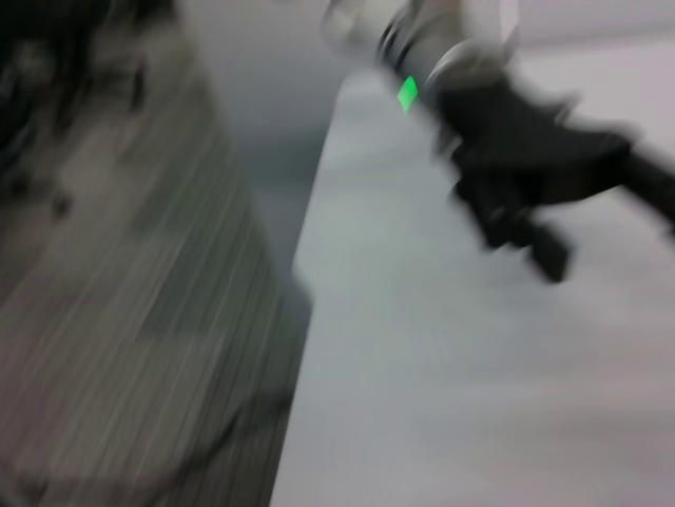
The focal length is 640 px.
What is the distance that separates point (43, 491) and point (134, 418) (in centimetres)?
22.4

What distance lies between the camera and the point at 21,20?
90.42 inches

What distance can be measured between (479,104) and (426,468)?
210 mm

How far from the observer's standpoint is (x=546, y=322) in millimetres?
413

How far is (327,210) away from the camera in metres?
0.57

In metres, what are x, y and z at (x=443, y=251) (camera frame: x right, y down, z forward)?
(0.076, -0.002, 0.491)

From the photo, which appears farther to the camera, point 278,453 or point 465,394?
point 278,453

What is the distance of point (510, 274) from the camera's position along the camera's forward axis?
457 mm

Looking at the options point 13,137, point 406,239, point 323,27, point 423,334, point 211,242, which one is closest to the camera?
point 423,334

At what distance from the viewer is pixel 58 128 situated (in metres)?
2.94

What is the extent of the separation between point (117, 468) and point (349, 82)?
38.58 inches

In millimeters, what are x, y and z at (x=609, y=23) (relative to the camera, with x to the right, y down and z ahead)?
(315, -276, 769)

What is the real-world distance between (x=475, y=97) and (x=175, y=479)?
113.6 centimetres

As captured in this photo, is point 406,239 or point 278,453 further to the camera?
point 278,453

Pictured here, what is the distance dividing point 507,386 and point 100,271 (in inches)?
70.81

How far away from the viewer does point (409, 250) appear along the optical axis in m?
0.50

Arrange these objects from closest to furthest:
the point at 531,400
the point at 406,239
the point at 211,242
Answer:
the point at 531,400 → the point at 406,239 → the point at 211,242

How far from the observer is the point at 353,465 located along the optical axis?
1.158 ft

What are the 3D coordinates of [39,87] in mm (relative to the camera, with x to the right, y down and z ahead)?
(-1454, -799, 3075)

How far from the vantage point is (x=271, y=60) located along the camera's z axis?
85.6cm

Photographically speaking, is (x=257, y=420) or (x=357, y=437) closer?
(x=357, y=437)

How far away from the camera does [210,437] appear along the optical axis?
1356 millimetres

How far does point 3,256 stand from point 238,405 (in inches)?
47.71
